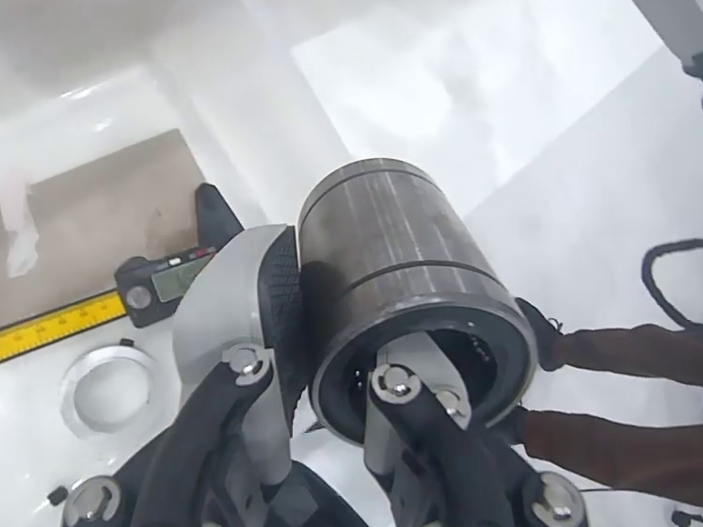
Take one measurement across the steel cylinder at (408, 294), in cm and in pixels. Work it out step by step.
Physical size ≈ 4.9 cm
Endpoints: (303, 308), (502, 283)
Apparent size = √((502 − 303)² + (308 − 283)²) = 201 px
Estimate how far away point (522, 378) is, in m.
0.11
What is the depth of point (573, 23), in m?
0.42
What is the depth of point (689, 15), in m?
0.17
